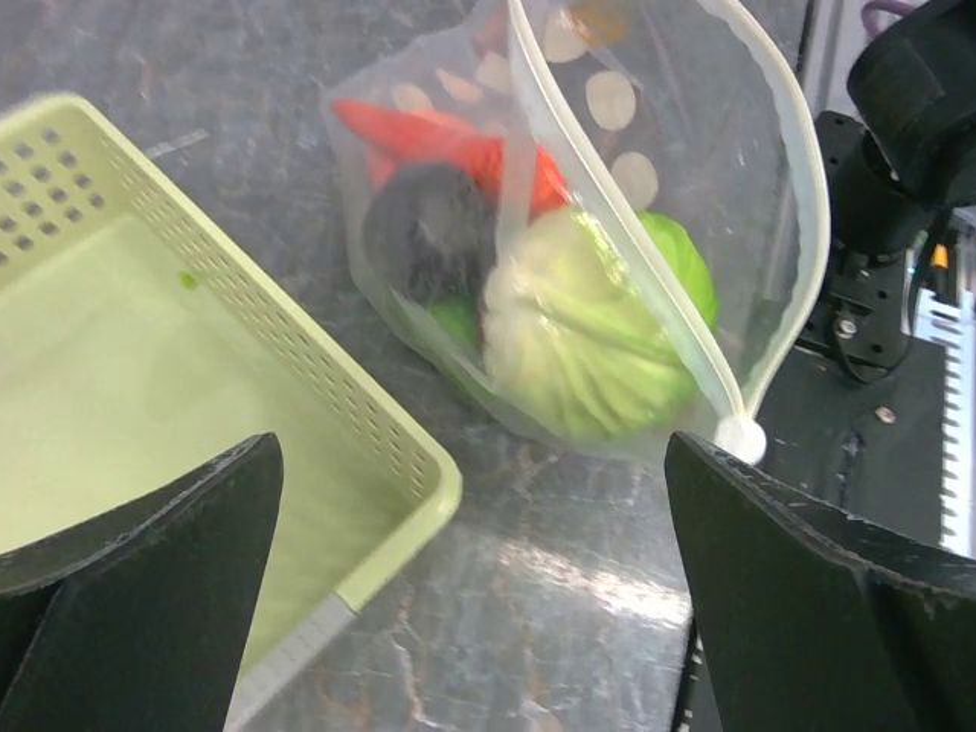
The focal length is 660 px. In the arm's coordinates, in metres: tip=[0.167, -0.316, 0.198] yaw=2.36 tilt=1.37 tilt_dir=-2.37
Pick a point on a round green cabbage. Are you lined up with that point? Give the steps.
Round green cabbage: at (587, 369)
Going straight down, the gripper lands at: (458, 592)
Gap right in the image ≈ 0.045 m
Gap up in the image ≈ 0.060 m
Image right, in the arm's axes = (cos(yaw), sin(yaw)) = (cos(2.36), sin(2.36)) = (-0.710, 0.704)
Image up, in the arm's axes = (-sin(yaw), cos(yaw)) = (-0.704, -0.710)
Move = gap right × image right + gap up × image up = 0.045 × (-0.710, 0.704) + 0.060 × (-0.704, -0.710) = (-0.074, -0.011) m
New position = tip + move = (0.167, -0.316) + (-0.074, -0.011) = (0.093, -0.327) m
Length of the move = √((-0.074)² + (-0.011)²) = 0.075 m
Lined up (within 0.02 m)? 0.075 ≥ 0.02, so no
